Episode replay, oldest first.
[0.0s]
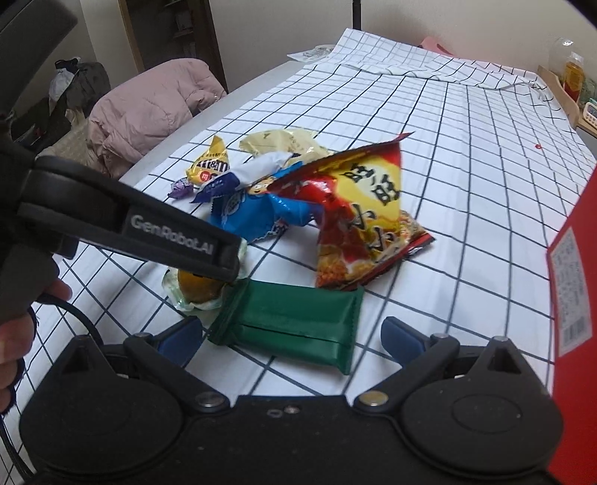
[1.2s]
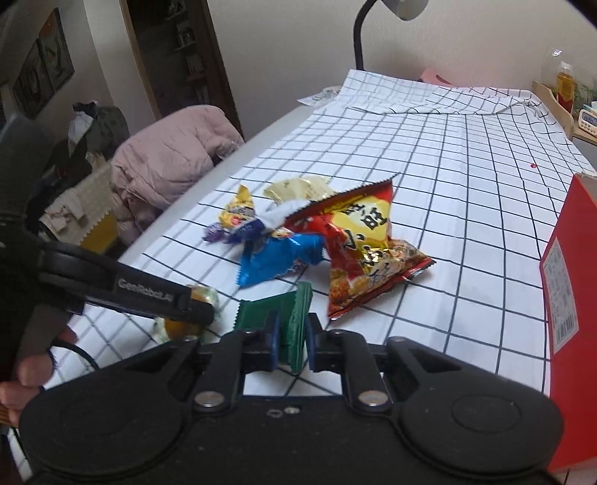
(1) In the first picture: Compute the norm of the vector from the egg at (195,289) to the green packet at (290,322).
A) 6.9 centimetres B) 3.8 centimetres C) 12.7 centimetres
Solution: A)
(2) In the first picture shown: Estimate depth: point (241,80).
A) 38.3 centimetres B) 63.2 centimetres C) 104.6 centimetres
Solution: C)
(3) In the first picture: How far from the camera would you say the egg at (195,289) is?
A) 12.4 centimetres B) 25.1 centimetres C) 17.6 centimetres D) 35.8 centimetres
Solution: C)
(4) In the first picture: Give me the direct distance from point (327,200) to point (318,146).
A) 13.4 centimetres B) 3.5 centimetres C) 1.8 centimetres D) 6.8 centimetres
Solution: A)
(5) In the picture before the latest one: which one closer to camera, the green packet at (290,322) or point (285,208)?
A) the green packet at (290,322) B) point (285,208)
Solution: A)
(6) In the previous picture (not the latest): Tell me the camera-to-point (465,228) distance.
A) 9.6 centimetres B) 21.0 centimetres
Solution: B)
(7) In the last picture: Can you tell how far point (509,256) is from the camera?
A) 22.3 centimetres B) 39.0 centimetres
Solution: A)
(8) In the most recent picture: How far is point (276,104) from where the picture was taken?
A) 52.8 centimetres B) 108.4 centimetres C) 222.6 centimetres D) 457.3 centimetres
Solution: B)
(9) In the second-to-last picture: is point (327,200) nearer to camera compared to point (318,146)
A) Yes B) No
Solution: A)
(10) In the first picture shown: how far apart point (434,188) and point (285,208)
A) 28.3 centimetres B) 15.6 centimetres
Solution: B)
